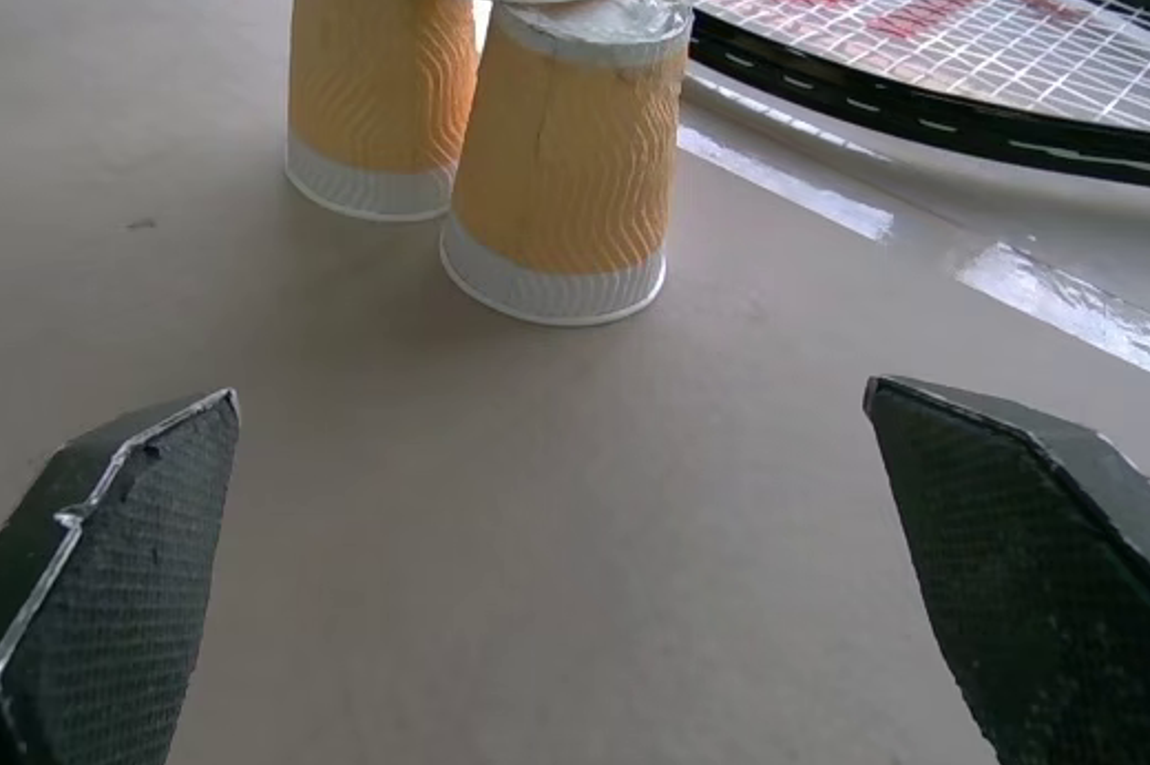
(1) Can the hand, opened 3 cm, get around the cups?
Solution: no
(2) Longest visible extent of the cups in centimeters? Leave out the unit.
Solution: 8.9
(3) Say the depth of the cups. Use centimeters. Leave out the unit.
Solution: 23.3
